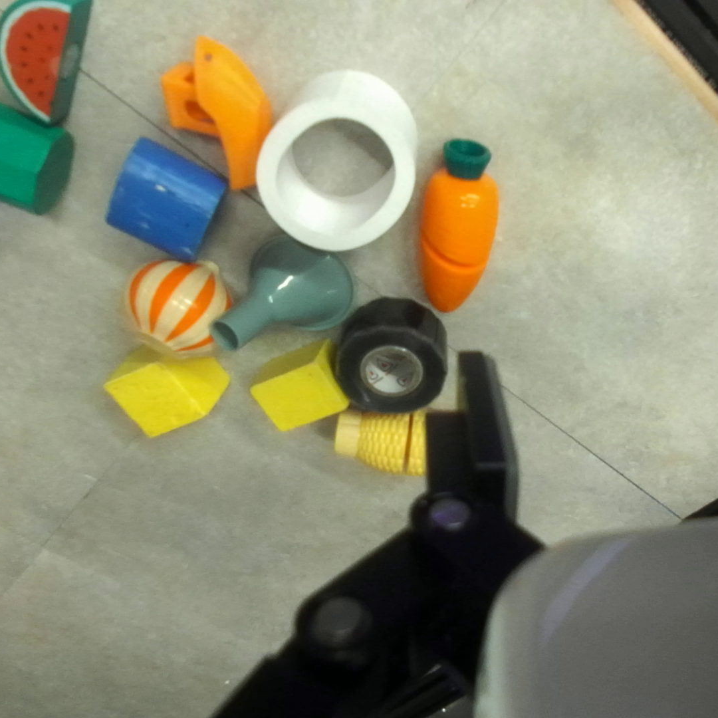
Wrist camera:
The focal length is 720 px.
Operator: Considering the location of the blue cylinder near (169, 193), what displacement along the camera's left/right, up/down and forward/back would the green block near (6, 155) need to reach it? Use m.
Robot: 0.062 to the right / 0.012 down / 0.015 forward
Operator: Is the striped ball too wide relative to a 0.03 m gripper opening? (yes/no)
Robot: yes
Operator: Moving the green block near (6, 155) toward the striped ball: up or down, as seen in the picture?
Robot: down
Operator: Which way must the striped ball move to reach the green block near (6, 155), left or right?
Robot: left
